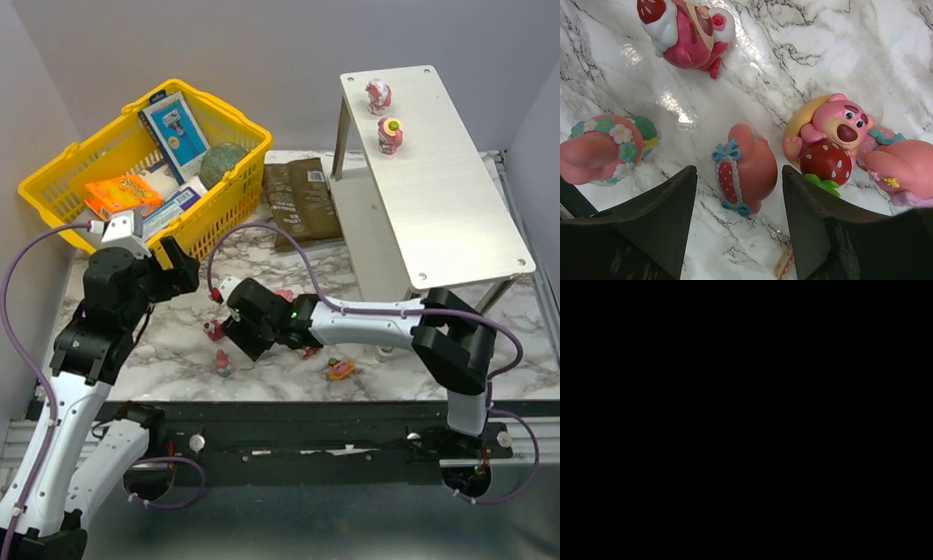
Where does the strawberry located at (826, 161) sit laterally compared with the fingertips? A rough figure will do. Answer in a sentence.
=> To be in line with the strawberry located at (826, 161), the fingertips should slide 5 centimetres right.
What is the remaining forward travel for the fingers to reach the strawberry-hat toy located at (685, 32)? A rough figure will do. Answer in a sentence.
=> The forward offset of the strawberry-hat toy located at (685, 32) from the gripper's fingertips along the tool axis is 3 centimetres.
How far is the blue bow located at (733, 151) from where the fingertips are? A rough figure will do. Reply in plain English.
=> Distance from the fingertips to the blue bow located at (733, 151): 3 centimetres.
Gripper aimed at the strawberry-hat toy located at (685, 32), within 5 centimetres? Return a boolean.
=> False
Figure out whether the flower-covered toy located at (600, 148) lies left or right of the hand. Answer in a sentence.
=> The flower-covered toy located at (600, 148) lies to the gripper's left.
